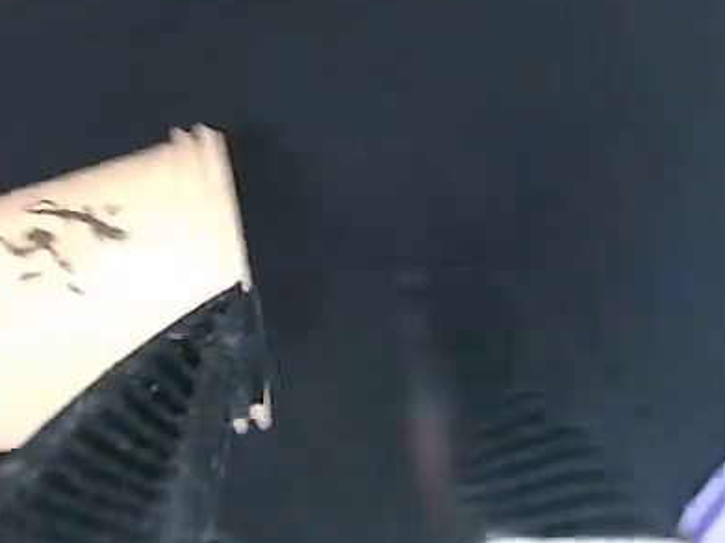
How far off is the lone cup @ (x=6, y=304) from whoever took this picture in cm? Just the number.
17.4
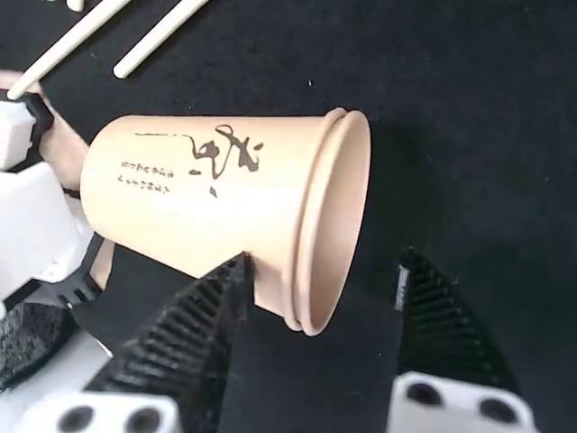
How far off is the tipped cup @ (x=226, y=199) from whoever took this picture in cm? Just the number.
13.7
